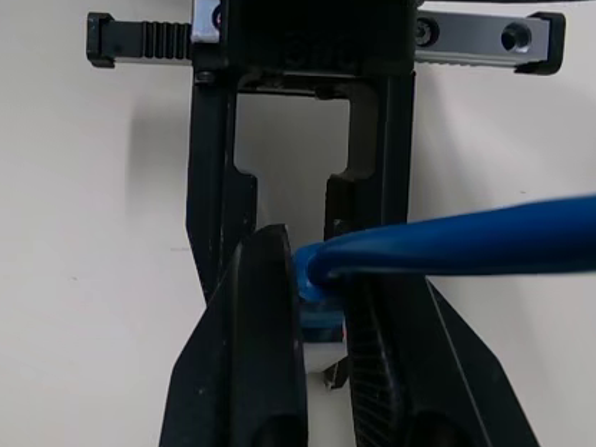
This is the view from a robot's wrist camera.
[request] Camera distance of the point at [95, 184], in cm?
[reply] Around 16.5 cm.
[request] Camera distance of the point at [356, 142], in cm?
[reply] Around 12.8 cm.
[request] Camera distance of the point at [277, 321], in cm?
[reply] Around 7.0 cm.
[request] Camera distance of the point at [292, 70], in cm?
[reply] Around 10.7 cm.
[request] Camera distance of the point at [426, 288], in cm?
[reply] Around 7.6 cm.
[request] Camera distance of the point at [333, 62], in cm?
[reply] Around 10.7 cm.
